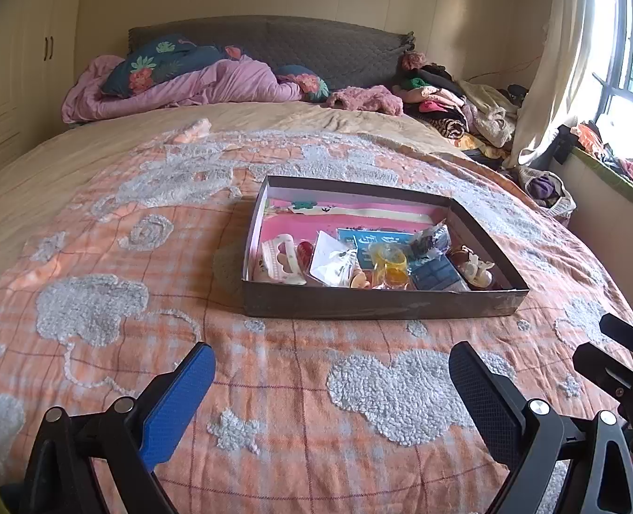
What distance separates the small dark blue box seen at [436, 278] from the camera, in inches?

10.2

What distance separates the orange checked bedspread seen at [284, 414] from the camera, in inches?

6.9

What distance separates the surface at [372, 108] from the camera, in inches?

53.9

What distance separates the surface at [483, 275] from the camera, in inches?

10.9

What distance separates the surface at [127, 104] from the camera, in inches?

41.3

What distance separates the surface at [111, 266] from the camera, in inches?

10.3

